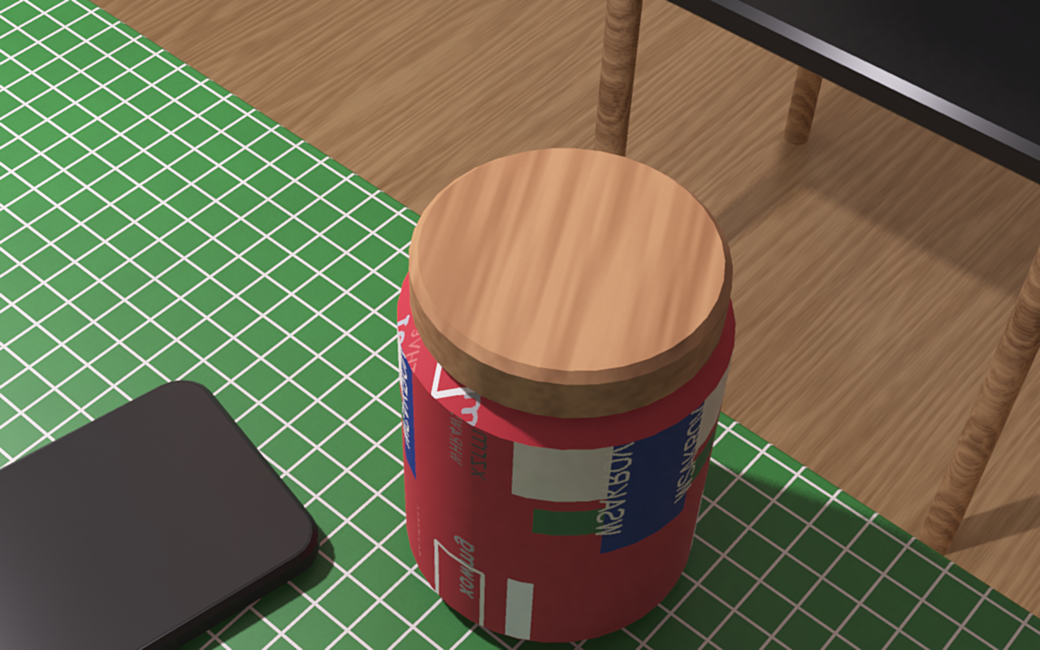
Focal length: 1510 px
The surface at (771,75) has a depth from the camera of 176 cm.
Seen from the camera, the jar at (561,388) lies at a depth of 31 cm.
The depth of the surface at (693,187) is 163 cm.
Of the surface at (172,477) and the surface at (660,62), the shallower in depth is the surface at (172,477).
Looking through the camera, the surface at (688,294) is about 32 cm away.
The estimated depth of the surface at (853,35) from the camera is 107 cm.
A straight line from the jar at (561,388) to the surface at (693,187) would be 134 cm long.
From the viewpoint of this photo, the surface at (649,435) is 32 cm away.
